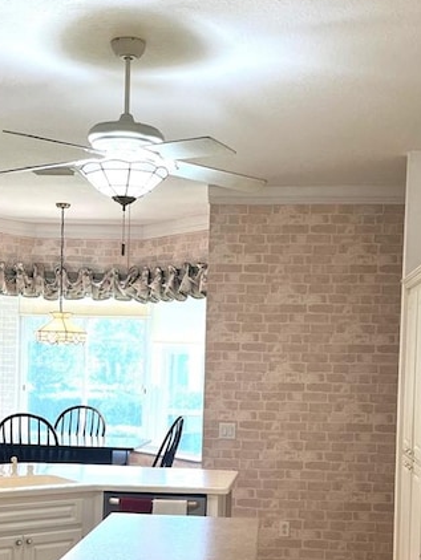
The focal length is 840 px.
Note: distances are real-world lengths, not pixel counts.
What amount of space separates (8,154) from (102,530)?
3.00 m

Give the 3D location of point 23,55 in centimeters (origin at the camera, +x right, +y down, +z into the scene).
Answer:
(-77, -92, 358)

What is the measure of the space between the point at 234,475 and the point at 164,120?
6.58 feet

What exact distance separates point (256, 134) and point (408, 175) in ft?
3.07

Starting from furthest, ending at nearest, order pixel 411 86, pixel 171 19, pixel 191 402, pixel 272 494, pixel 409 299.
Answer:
pixel 191 402 > pixel 272 494 > pixel 409 299 > pixel 411 86 > pixel 171 19

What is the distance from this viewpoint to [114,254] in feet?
27.3

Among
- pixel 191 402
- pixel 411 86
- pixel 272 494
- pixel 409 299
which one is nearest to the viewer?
pixel 411 86

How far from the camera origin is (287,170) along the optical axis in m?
5.61

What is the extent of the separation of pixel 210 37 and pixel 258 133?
141 cm

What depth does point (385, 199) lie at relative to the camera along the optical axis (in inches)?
241

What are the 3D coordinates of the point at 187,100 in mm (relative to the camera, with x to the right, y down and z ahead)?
(-111, -861, 4180)

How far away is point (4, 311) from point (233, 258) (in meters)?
3.04

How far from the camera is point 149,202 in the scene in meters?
7.07

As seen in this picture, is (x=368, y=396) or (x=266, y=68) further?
(x=368, y=396)

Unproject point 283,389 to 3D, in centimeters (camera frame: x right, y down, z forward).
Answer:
(53, 80, 607)

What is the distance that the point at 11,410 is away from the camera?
817 centimetres

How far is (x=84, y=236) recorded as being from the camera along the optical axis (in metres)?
8.31

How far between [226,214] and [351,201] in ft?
2.95

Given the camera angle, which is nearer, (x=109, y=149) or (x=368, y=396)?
(x=109, y=149)

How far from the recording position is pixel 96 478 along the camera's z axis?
4.48 metres

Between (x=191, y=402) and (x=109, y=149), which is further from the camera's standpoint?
(x=191, y=402)

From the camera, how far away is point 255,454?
19.7 ft

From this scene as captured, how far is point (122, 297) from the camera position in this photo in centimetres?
812
